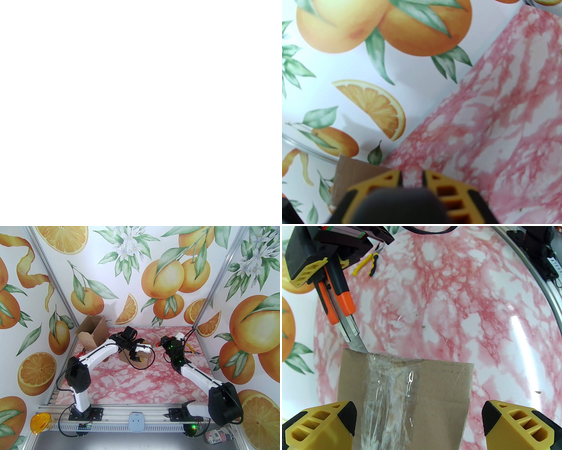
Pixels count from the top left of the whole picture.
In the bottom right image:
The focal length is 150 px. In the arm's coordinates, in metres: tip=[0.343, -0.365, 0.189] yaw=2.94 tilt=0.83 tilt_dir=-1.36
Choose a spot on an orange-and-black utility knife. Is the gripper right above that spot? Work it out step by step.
Orange-and-black utility knife: at (341, 298)
Going straight down, the gripper lands at: (450, 388)
Gap right in the picture ≈ -0.049 m
Gap up in the picture ≈ 0.079 m
Picture right, in the arm's axes = (cos(yaw), sin(yaw)) = (cos(2.94), sin(2.94)) = (-0.980, 0.200)
Picture up, in the arm's axes = (-sin(yaw), cos(yaw)) = (-0.200, -0.980)
Move = gap right × picture right + gap up × picture up = -0.049 × (-0.980, 0.200) + 0.079 × (-0.200, -0.980) = (0.032, -0.087) m
New position = tip + move = (0.343, -0.365) + (0.032, -0.087) = (0.375, -0.452) m
Distance to move = √(0.032² + (-0.087)²) = 0.093 m
Lined up (within 0.02 m)? 0.093 ≥ 0.02, so no
